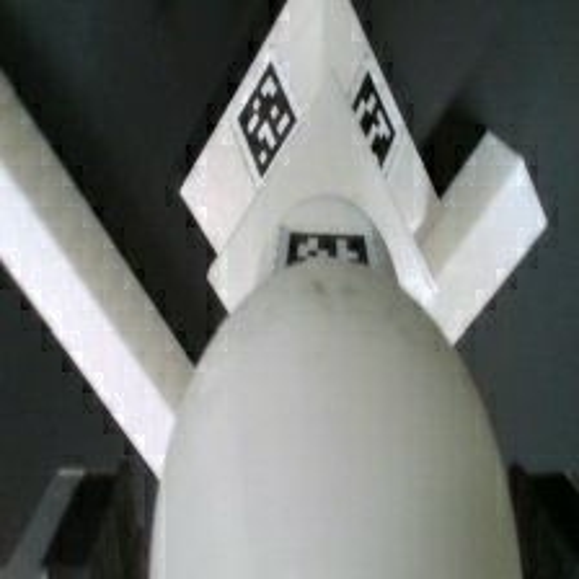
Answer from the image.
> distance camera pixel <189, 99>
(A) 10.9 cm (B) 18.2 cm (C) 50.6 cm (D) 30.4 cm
B
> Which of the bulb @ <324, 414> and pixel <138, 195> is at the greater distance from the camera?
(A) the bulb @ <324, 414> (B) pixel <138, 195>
B
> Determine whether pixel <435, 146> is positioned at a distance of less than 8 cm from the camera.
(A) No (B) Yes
A
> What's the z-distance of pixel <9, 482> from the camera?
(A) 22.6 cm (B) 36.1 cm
A
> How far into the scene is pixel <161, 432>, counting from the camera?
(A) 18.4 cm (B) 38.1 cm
A
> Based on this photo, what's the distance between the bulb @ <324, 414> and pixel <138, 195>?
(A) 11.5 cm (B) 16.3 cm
B
